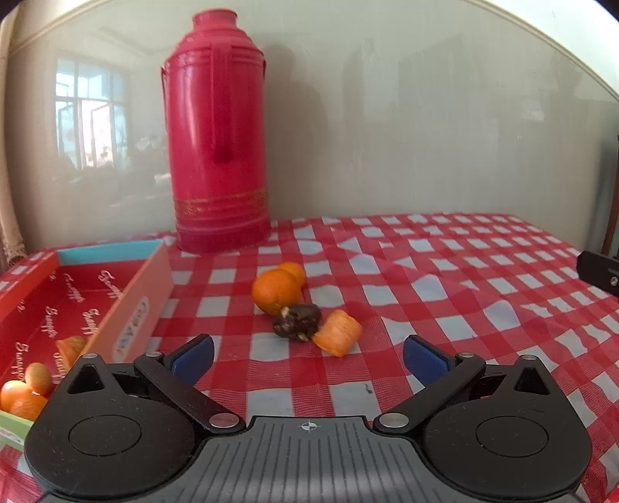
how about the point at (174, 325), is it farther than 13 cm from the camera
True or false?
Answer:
True
